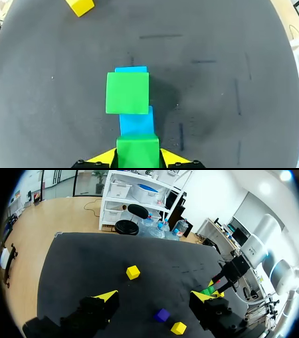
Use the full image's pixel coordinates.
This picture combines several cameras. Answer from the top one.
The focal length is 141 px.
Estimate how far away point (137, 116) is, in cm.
12.5
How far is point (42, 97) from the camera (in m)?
0.158
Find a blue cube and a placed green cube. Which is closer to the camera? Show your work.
Blue cube: at (136, 122), depth: about 12.5 cm
Placed green cube: at (127, 92), depth: about 9.7 cm
Depths: 9.7 < 12.5
Closer to the camera: placed green cube
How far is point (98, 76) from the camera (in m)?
0.158
